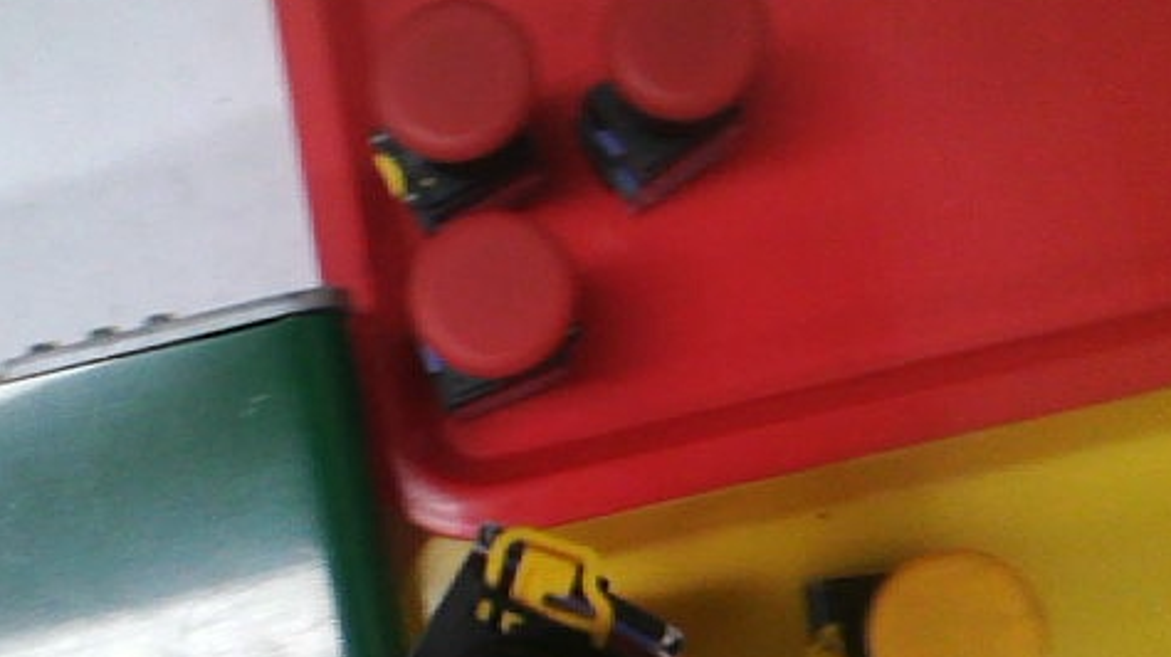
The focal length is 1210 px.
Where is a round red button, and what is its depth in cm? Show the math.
Position in the image: (455, 75)
Opposite edges: (453, 1), (453, 161)
Size in the image = 161 - 1 = 160 px
Physical size ≈ 3.7 cm
Depth = focal length * physical size / size in the image = 1210 * 3.7 / 160 = 28.0 cm
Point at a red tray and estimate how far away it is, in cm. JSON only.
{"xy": [982, 216], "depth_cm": 34.6}
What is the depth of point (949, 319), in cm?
34.2
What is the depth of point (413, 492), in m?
0.314
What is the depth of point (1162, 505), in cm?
33.7
